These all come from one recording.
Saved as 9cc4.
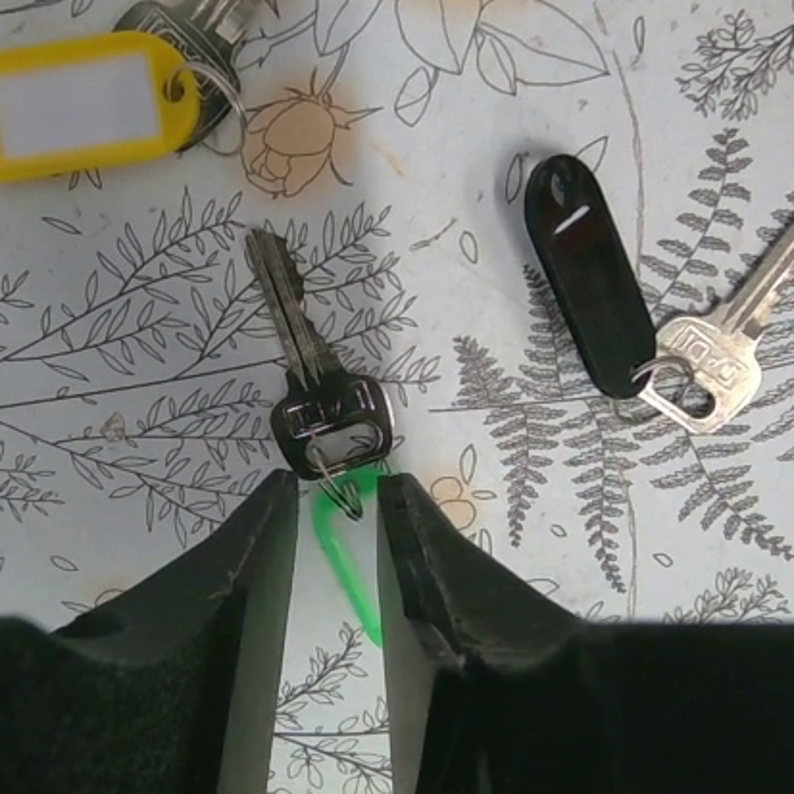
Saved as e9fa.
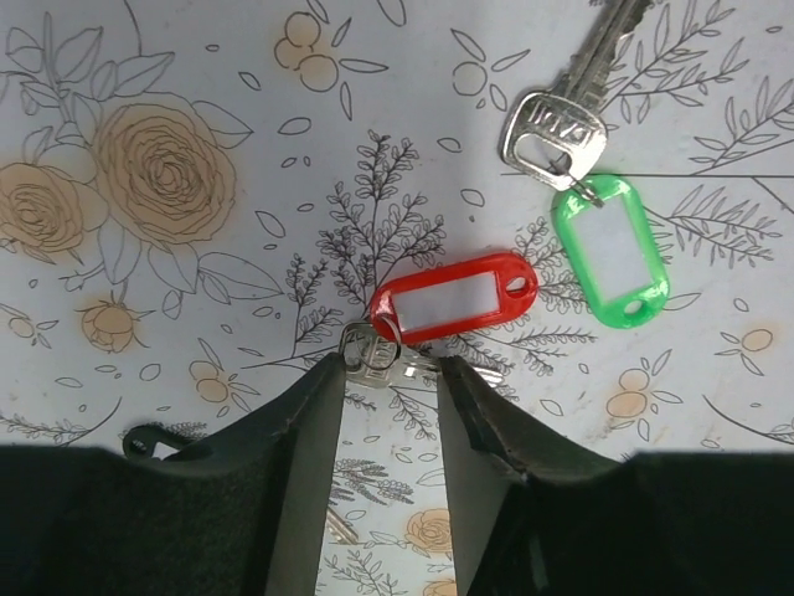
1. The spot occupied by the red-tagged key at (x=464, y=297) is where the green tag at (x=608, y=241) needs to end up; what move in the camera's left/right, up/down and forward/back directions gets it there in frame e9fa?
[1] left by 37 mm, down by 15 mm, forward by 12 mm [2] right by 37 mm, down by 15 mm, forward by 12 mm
1
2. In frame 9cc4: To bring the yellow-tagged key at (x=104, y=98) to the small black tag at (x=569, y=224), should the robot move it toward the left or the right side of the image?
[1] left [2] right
2
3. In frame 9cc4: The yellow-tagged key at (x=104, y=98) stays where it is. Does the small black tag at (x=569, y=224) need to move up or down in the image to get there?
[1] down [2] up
2
